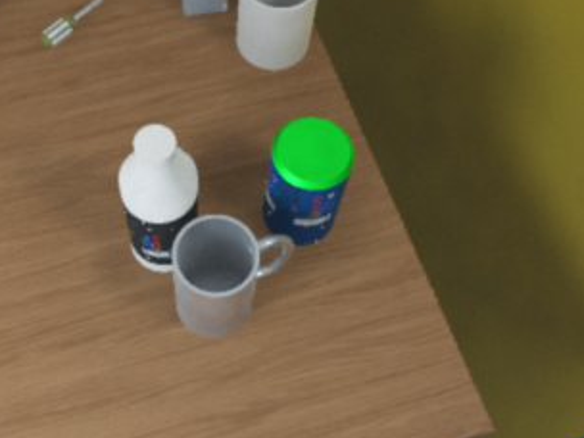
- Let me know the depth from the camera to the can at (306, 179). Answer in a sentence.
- The can at (306, 179) lies at roughly 0.632 m from the camera.
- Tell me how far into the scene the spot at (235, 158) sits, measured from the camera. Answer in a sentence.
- From where the picture was taken, the spot at (235, 158) is about 0.772 m away.
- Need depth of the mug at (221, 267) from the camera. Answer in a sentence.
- In camera coordinates, the mug at (221, 267) has a depth of 0.721 m.
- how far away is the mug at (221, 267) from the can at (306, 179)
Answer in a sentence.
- Between the can at (306, 179) and the mug at (221, 267), the distance is 0.137 m.
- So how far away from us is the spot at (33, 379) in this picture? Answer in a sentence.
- The spot at (33, 379) is at a depth of 0.668 m.
